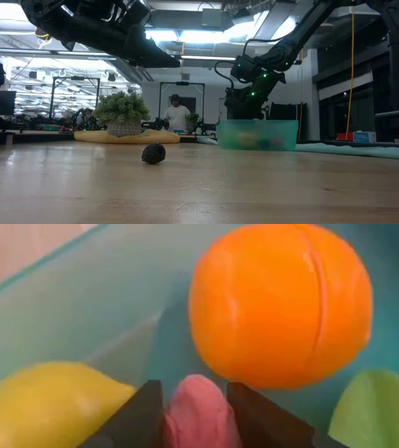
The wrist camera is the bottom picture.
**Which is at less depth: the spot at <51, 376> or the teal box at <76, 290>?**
The spot at <51, 376>.

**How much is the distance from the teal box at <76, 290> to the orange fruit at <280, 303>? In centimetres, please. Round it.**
9 cm.

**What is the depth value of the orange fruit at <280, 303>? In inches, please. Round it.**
4 in.

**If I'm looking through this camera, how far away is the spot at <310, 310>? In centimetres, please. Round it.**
10 cm.

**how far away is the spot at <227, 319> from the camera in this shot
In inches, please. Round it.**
4 in.

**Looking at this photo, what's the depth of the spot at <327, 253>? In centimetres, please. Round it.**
11 cm.

